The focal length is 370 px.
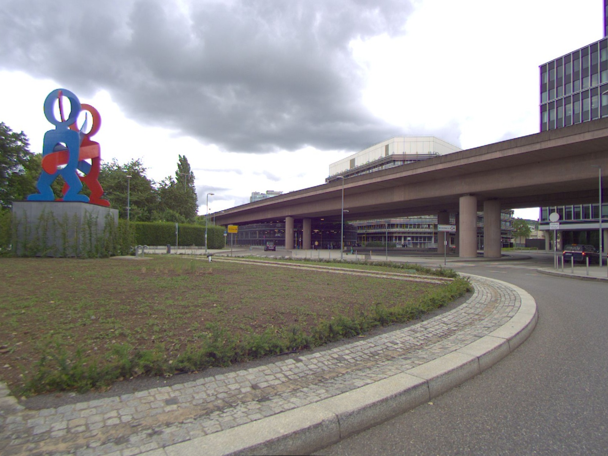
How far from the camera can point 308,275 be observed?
11.3 metres

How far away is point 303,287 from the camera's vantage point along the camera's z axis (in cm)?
905

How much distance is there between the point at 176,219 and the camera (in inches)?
2428

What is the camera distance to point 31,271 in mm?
10042

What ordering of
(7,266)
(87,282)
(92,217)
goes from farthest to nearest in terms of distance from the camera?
(92,217) → (7,266) → (87,282)

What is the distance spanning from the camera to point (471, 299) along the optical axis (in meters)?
8.41

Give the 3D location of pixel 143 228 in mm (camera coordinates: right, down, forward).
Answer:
(-24231, 119, 55277)

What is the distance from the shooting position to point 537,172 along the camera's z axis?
40194mm

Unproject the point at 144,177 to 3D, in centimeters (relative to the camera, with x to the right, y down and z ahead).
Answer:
(-2656, -802, 6124)

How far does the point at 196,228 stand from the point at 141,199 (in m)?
10.1

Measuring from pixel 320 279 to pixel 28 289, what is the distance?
6.97m

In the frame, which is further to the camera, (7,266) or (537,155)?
(537,155)

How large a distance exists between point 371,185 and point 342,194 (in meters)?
8.97

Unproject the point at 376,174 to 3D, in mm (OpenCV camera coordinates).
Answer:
(10525, -7595, 55468)

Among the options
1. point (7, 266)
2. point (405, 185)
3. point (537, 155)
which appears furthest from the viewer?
point (405, 185)

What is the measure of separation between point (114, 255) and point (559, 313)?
51.8 ft

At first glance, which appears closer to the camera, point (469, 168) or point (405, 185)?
point (469, 168)

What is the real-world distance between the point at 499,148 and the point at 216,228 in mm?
45252

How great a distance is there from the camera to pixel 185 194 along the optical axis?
223 ft

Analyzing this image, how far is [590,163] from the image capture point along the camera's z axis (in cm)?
3621

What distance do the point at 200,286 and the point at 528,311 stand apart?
21.8ft

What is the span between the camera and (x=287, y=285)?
903 centimetres

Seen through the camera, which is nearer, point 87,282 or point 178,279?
point 87,282
